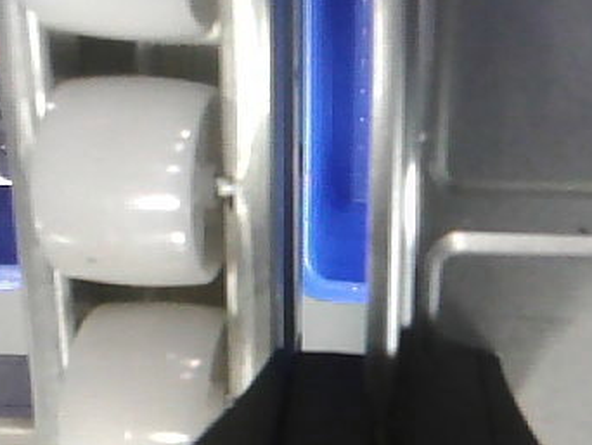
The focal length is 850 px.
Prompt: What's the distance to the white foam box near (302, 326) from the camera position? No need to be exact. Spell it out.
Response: Not in view.

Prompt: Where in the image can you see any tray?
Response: (130, 184)

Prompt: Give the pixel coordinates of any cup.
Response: Not found.

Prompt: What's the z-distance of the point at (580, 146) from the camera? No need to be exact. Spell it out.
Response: One hundred sixteen millimetres.

